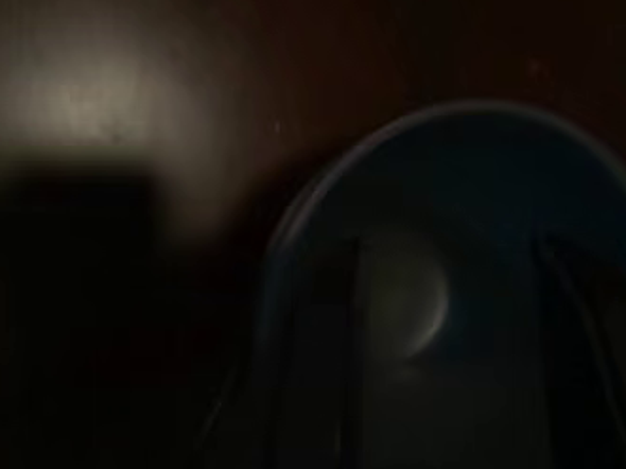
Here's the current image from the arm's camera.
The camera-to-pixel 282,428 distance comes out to 7.2 cm.
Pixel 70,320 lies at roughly 18.1 cm from the camera.
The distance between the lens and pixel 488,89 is 20.7 cm.
